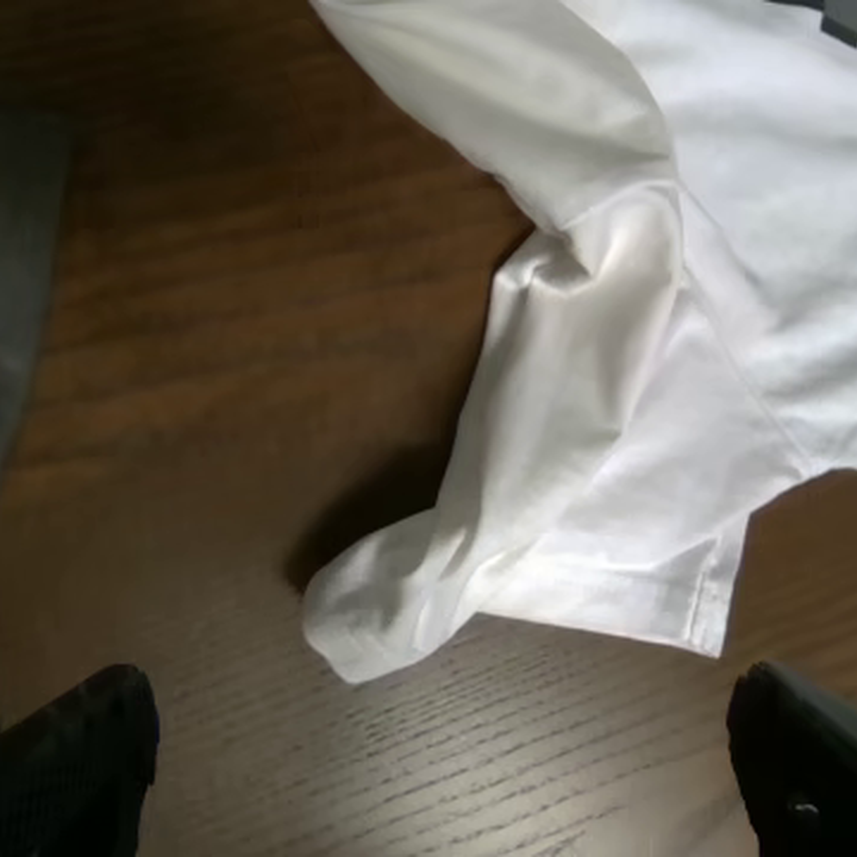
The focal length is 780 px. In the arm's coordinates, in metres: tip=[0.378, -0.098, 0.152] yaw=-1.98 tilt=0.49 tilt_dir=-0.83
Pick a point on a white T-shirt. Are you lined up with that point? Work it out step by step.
White T-shirt: pixel (855, 272)
Spot straight below the gripper: (336, 525)
Error right in the image: about 0.187 m
Error up in the image: about 0.091 m
Image right, in the arm's axes = (cos(yaw), sin(yaw)) = (cos(-1.98), sin(-1.98)) = (-0.398, -0.917)
Image up, in the arm's axes = (-sin(yaw), cos(yaw)) = (0.917, -0.398)
Move = error right * image right + error up * image up = 0.187 * (-0.398, -0.917) + 0.091 * (0.917, -0.398) = (0.009, -0.208) m
Goal = tip + move = (0.378, -0.098) + (0.009, -0.208) = (0.387, -0.306) m
Distance to move = sqrt(0.009^2 + (-0.208)^2) = 0.208 m
Lined up (within 0.02 m)? 0.208 >= 0.02, so no
